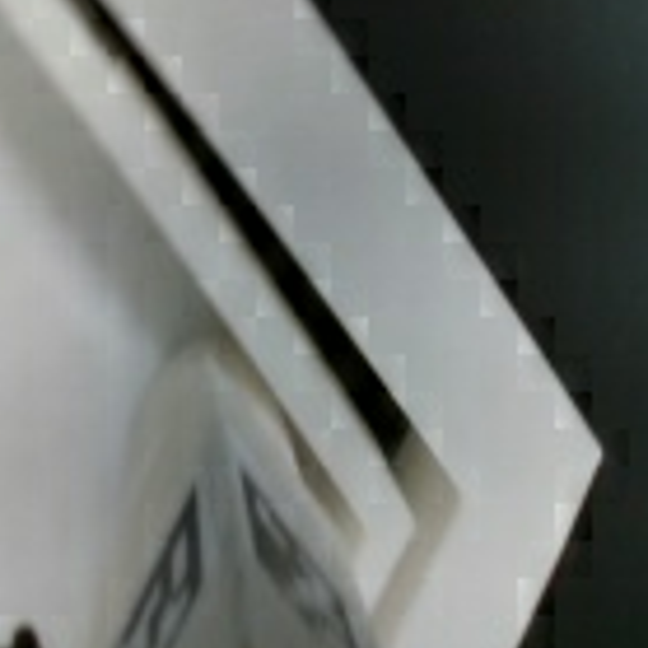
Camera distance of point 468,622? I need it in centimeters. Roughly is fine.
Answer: Somewhere near 13 cm.
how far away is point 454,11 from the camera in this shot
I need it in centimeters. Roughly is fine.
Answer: The camera is 15 cm from point 454,11.
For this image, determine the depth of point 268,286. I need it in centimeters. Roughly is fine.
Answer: It's roughly 12 cm from the lens.
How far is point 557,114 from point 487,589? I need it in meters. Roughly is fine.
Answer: Roughly 0.06 m.
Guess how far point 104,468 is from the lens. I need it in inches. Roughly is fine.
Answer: Looks like 6 in.
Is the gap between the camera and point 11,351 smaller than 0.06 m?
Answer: No.
